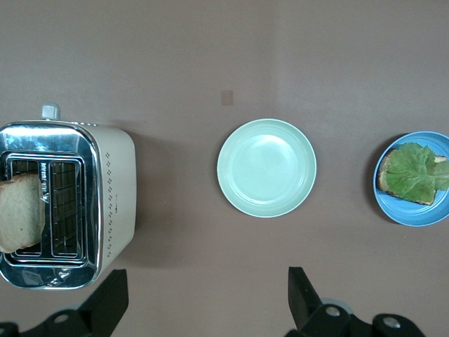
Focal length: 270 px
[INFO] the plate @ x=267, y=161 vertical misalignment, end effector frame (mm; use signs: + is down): -49
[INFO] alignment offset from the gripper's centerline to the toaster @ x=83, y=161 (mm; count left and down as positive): 192, -57
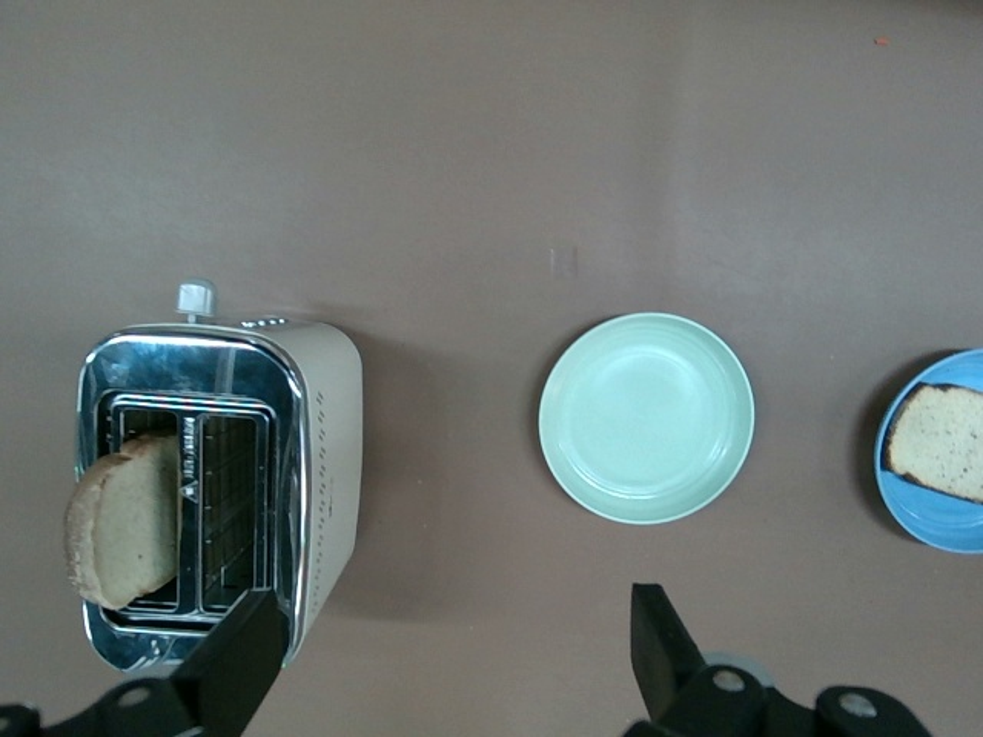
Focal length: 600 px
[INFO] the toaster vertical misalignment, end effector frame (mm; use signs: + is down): -28
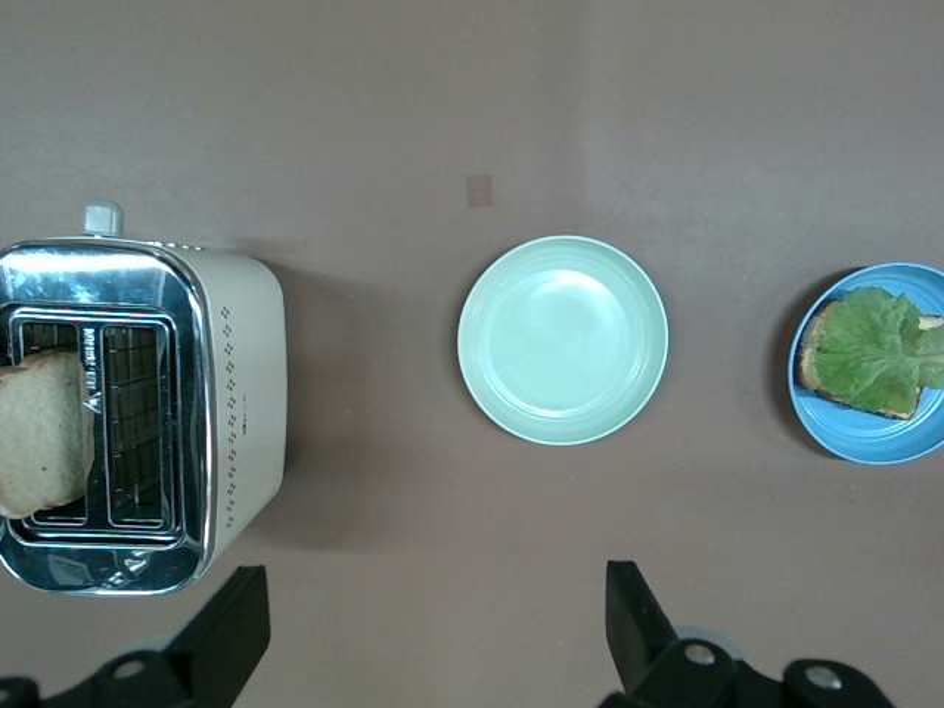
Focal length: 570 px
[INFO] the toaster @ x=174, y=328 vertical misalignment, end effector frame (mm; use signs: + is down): -65
